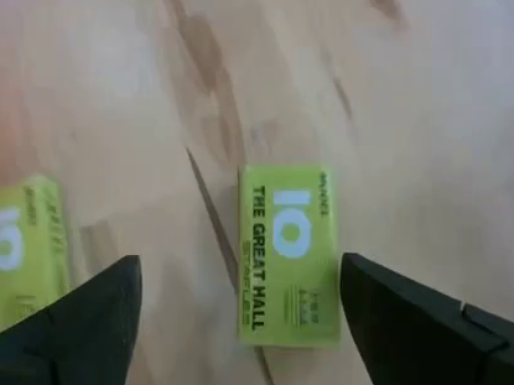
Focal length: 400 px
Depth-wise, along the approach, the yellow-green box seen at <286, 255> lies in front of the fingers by 7 mm.
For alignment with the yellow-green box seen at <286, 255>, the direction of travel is right.
